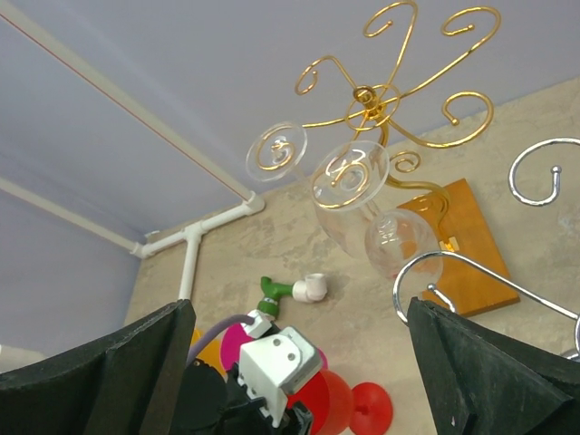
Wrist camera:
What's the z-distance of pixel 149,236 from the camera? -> 111.2 centimetres
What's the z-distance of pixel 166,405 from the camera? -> 11.9 centimetres
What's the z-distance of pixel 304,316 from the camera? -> 69.0 centimetres
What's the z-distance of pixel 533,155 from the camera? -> 59.7 centimetres
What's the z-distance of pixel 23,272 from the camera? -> 85.7 centimetres
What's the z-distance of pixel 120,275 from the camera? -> 104.5 centimetres
